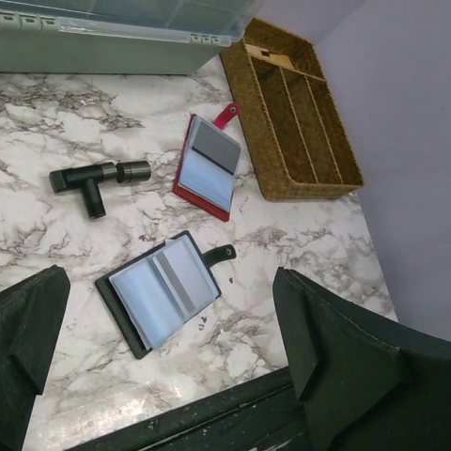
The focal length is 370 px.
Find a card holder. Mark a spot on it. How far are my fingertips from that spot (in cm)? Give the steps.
Where the fingertips would meet: at (169, 276), depth ≈ 14.9 cm
Card holder: at (155, 293), depth ≈ 44.7 cm
Forward = object depth - fingertip depth = 44.7 - 14.9 = 29.8 cm
Right of the fingertips ≈ -3.1 cm
Down from the fingertips ≈ 5.8 cm
Distance = √(forward² + right² + down²) = √(29.8² + (-3.1)² + 5.8²) = 30.5 cm
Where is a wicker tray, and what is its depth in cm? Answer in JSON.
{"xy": [303, 155], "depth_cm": 66.1}
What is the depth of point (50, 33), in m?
0.36
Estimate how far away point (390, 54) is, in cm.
81.3
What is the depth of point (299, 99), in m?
0.76
